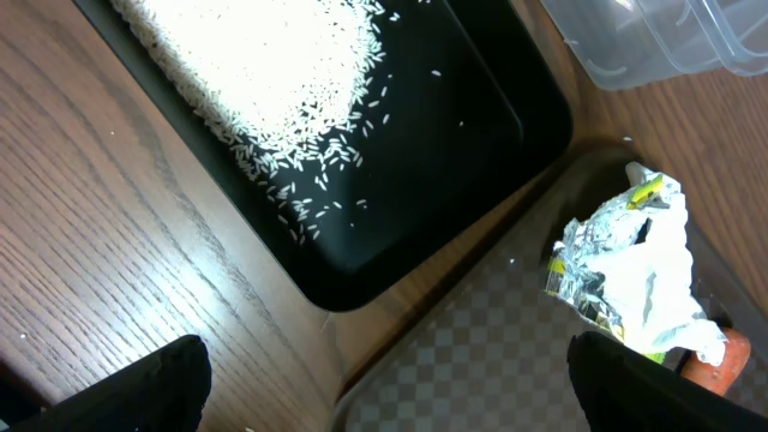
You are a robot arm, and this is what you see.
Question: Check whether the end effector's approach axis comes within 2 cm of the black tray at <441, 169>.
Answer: No.

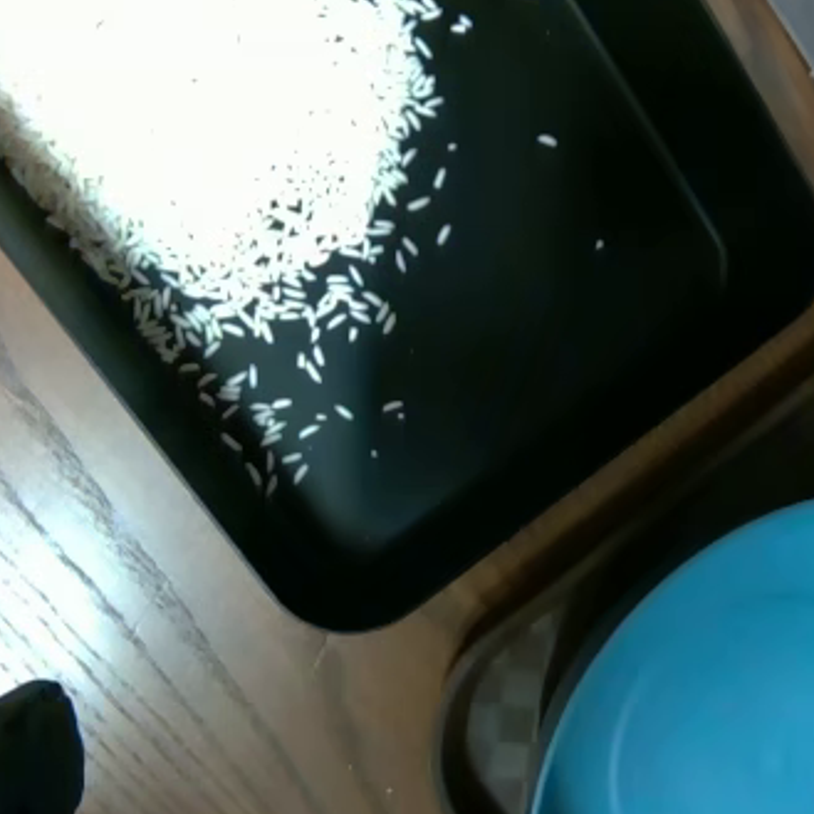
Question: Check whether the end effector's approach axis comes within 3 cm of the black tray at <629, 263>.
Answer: No.

